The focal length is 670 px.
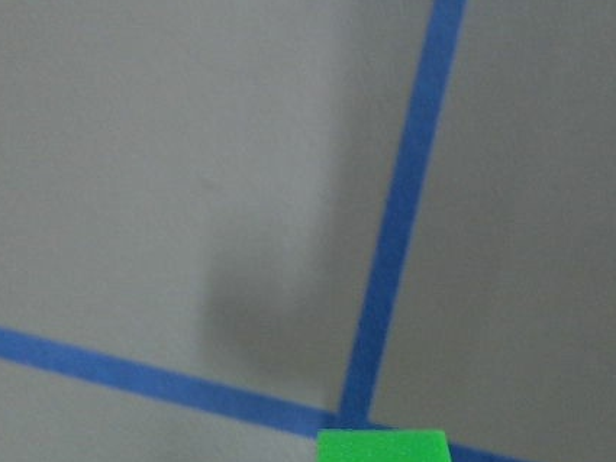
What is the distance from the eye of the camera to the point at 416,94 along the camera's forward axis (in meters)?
0.228

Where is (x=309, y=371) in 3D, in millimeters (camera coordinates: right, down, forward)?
(1, 49, 233)

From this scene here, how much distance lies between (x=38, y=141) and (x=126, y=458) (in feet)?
0.383

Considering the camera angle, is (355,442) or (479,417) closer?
(355,442)

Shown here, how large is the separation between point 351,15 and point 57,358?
0.521ft

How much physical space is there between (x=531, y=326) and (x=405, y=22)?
0.112m

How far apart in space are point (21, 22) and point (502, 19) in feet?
0.555

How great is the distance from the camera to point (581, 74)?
22.2 cm

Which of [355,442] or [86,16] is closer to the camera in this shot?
[355,442]

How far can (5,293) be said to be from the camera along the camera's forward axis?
0.796 ft

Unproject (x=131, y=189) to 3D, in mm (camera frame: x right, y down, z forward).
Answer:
(-62, -15, 239)

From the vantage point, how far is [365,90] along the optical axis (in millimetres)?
230

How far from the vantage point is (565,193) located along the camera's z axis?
0.732ft

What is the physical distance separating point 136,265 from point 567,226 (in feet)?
0.489

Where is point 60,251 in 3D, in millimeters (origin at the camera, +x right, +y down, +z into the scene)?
(-88, 7, 241)

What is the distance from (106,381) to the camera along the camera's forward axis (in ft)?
0.787

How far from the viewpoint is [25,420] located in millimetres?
242

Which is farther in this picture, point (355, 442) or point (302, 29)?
point (302, 29)

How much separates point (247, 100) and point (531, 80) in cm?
9.7

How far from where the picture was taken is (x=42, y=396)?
242 millimetres

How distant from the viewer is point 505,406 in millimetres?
227
